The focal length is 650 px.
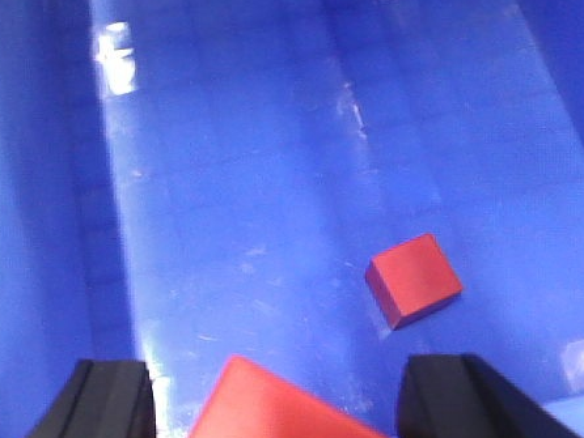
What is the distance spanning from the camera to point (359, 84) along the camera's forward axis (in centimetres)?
42.5

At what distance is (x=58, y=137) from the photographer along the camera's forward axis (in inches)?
15.30

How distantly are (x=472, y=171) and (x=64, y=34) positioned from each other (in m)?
0.285

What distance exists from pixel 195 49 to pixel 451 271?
8.79 inches

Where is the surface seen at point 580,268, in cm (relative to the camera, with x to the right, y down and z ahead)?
(16.6, 2.9, 38.0)

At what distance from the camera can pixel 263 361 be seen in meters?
0.358

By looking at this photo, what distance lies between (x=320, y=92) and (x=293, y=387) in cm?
33.9

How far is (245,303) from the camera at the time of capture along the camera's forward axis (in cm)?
37.0

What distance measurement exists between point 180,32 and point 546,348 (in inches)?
12.00

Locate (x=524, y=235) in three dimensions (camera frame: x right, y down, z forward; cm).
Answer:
(13.6, 1.0, 38.6)

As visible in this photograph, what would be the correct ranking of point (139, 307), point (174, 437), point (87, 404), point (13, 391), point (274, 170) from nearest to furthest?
point (87, 404) → point (13, 391) → point (174, 437) → point (139, 307) → point (274, 170)

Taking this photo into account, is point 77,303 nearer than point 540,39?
Yes

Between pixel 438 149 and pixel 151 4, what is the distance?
0.725 feet

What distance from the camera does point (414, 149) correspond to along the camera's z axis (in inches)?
16.02

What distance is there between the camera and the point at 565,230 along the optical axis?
38.8 cm

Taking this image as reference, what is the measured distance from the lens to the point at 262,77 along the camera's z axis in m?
0.427

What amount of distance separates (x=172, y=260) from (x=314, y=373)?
10.5cm

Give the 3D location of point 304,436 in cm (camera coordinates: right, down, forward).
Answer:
(0.2, 3.3, 9.8)

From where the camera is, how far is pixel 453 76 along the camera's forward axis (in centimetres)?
42.6

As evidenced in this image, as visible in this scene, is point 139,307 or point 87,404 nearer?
point 87,404

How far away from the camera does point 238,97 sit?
0.421 metres

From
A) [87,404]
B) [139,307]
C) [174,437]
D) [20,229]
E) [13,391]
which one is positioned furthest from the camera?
[139,307]

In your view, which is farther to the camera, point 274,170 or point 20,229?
point 274,170
